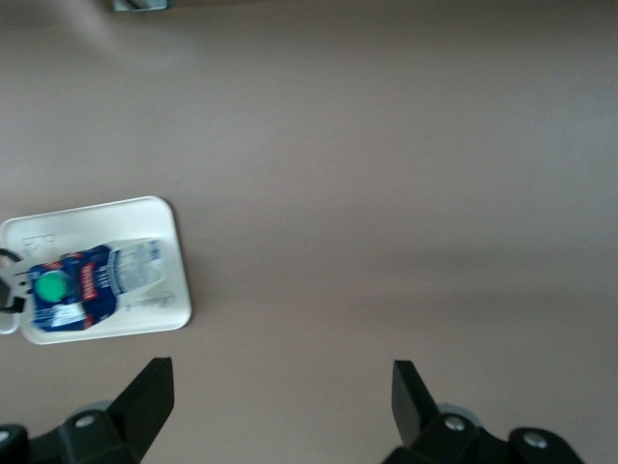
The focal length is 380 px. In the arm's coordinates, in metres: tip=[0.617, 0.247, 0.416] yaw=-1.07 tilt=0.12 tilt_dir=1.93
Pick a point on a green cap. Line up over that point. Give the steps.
Green cap: at (50, 285)
Going straight down, the gripper lands at: (334, 245)
Gap right in the picture ≈ -0.309 m
Gap up in the picture ≈ -0.019 m
Picture right, in the arm's axes = (cos(yaw), sin(yaw)) = (cos(-1.07), sin(-1.07)) = (0.480, -0.877)
Picture up, in the arm's axes = (-sin(yaw), cos(yaw)) = (0.877, 0.480)
Move = gap right × picture right + gap up × picture up = -0.309 × (0.480, -0.877) + (-0.019) × (0.877, 0.480) = (-0.165, 0.262) m
Target = tip + move = (0.617, 0.247) + (-0.165, 0.262) = (0.452, 0.509) m
Length of the move = √((-0.165)² + 0.262²) = 0.310 m
Lined up to begin with (within 0.02 m)? 0.310 ≥ 0.02, so no
